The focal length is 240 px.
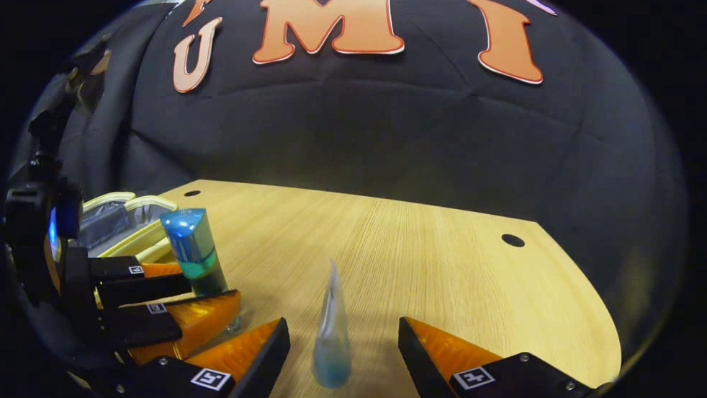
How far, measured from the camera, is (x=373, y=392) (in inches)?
5.11

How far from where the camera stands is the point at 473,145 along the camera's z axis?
0.441 m

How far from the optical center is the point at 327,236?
0.395 metres

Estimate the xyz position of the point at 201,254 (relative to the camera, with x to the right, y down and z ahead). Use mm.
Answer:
(-114, 44, 142)

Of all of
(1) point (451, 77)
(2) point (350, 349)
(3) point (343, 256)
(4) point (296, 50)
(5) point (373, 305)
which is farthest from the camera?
(4) point (296, 50)

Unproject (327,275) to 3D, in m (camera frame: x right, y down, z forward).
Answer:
(-0.035, 0.116, 0.294)

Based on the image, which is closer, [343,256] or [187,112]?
[343,256]

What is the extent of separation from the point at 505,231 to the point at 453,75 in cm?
38.5

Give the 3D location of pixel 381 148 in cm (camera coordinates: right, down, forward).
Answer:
(6.4, -13.0, 50.6)

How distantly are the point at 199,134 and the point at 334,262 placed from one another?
0.651 metres

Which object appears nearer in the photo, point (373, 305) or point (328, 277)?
point (373, 305)

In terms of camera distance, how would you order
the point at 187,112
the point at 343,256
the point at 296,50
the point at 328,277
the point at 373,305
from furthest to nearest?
the point at 187,112 > the point at 296,50 > the point at 343,256 > the point at 328,277 > the point at 373,305

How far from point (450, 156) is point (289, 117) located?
386mm

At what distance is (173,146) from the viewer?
2.163ft

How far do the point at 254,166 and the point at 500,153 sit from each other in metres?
0.636

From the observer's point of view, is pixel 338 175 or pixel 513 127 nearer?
pixel 513 127

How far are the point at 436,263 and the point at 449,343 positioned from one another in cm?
23.7

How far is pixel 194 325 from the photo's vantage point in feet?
0.340

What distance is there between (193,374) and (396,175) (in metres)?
0.529

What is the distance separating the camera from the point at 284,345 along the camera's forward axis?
0.122 m

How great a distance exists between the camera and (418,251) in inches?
13.99

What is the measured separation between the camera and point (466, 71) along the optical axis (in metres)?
0.362

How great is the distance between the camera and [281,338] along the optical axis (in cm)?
11.9
